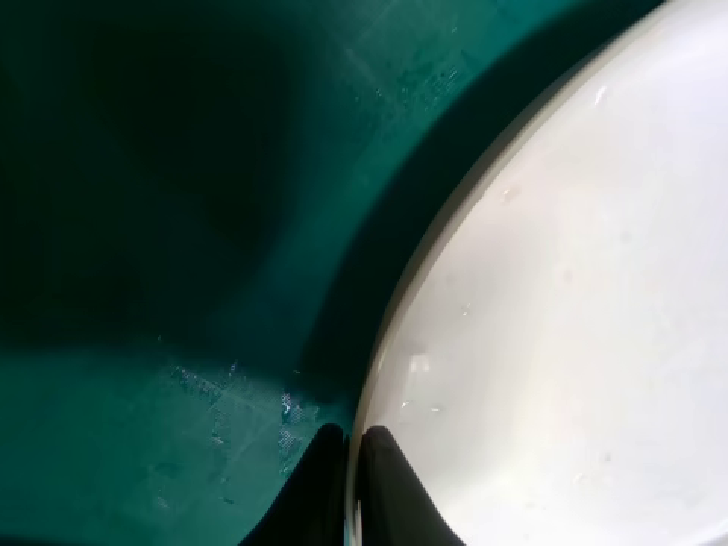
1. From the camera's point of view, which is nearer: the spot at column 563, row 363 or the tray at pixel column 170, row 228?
tray at pixel column 170, row 228
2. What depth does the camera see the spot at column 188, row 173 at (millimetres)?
81
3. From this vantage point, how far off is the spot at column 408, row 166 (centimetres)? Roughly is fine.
9
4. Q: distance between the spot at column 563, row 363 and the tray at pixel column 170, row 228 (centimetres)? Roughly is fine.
9
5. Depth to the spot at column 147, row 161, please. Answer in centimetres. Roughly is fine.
8
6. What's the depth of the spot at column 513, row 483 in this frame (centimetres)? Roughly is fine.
12
